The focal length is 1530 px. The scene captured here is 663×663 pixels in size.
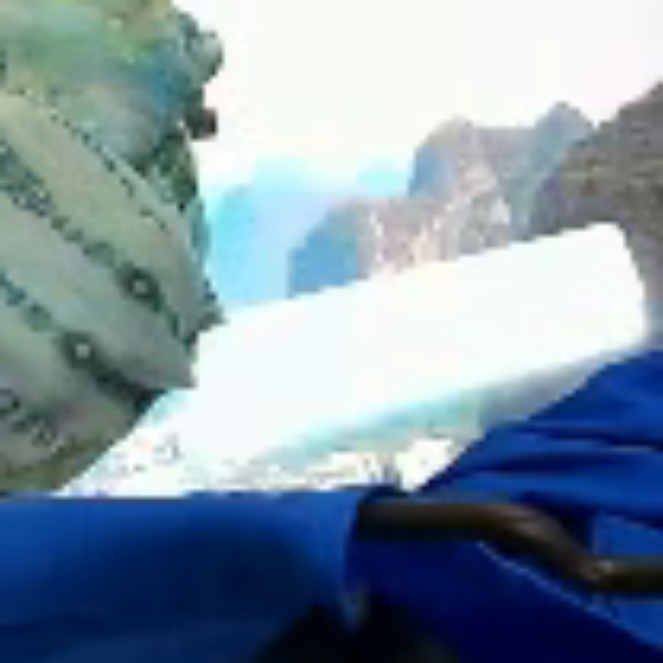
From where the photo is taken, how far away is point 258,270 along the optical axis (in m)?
0.631

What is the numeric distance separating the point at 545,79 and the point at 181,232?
18.2cm

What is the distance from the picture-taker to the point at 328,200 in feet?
2.122

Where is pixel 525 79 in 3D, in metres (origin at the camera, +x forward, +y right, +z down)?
(0.679, 0.085, -0.110)

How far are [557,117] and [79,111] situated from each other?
209 mm

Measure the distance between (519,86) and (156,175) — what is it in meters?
0.170

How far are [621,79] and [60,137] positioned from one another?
0.257m

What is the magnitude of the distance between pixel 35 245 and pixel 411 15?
0.220 m

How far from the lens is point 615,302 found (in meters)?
0.640

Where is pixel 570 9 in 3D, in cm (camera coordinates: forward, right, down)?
(69.5, 10.7, -14.4)

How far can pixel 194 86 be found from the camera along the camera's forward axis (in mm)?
649

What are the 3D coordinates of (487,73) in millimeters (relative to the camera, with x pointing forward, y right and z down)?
(678, 68, -113)

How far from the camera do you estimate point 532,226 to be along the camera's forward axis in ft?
2.137

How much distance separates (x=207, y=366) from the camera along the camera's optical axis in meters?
0.611

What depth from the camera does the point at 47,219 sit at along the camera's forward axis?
560 mm

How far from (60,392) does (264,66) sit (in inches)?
7.38

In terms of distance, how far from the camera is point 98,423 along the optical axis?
22.81 inches

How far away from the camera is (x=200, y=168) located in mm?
647
